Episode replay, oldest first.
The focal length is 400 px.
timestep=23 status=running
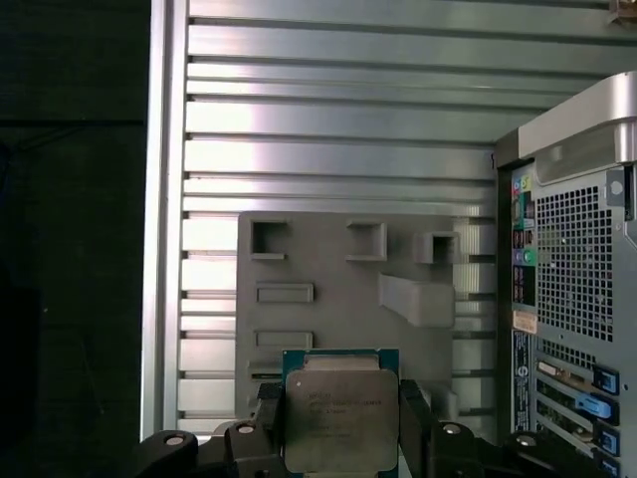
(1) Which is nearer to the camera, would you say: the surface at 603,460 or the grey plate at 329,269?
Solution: the surface at 603,460
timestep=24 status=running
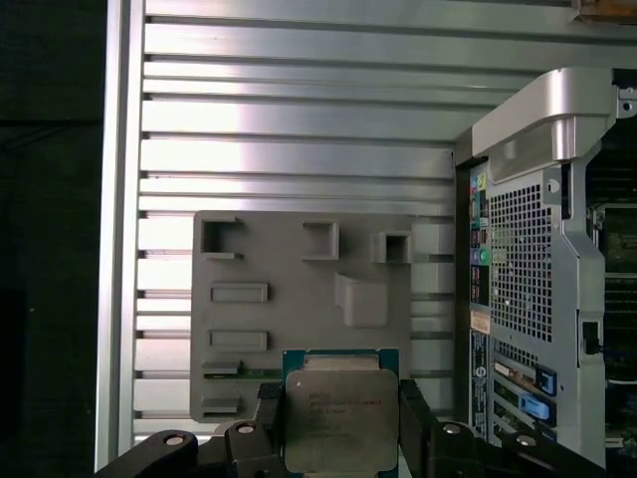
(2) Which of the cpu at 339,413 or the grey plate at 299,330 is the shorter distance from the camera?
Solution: the cpu
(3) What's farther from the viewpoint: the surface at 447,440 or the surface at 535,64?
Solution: the surface at 535,64
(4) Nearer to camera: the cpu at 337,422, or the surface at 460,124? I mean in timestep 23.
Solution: the cpu at 337,422
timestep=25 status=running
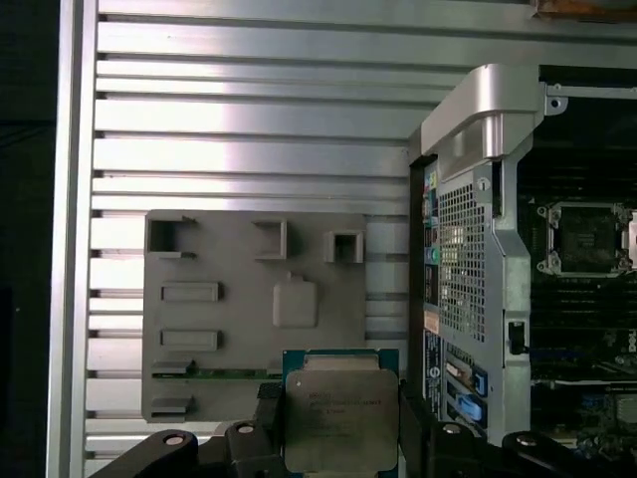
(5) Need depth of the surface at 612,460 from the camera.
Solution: 39.3 centimetres
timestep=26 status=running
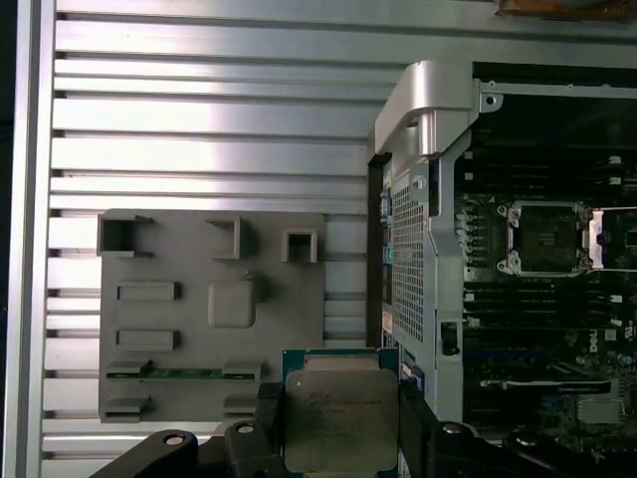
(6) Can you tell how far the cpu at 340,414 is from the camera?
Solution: 14.6 centimetres
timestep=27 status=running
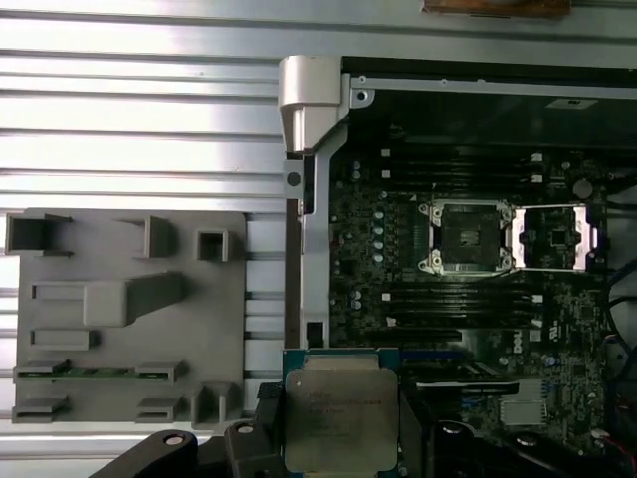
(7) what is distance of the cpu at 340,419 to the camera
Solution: 14.7 centimetres
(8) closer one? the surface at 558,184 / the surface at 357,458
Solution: the surface at 357,458
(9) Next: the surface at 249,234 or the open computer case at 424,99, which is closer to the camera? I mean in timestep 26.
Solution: the open computer case at 424,99
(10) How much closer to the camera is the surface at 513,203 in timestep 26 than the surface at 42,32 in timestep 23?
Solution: 82.2 centimetres
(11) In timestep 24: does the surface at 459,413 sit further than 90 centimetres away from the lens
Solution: nope
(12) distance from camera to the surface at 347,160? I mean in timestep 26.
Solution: 40.6 centimetres
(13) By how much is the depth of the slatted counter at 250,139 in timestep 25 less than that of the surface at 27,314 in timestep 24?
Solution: 78.7 centimetres
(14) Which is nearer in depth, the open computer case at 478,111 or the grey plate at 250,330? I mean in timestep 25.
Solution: the open computer case
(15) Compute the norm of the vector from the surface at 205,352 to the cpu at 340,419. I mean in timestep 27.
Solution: 27.2 centimetres
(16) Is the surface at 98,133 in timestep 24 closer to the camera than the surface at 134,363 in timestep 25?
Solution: nope
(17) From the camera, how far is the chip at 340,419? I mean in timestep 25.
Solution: 14.7 centimetres
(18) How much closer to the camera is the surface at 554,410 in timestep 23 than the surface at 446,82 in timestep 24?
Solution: 6.0 centimetres
